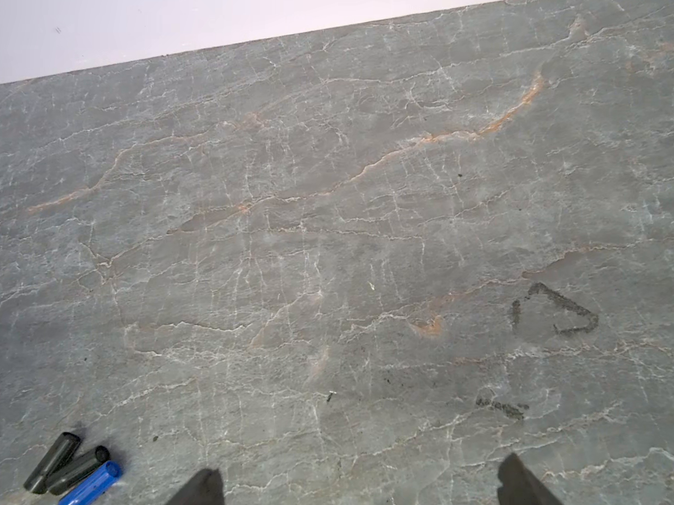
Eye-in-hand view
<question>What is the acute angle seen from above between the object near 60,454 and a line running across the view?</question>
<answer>60°</answer>
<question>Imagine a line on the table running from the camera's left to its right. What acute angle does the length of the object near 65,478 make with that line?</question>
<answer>30°</answer>
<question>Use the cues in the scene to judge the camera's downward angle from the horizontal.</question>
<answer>57°</answer>
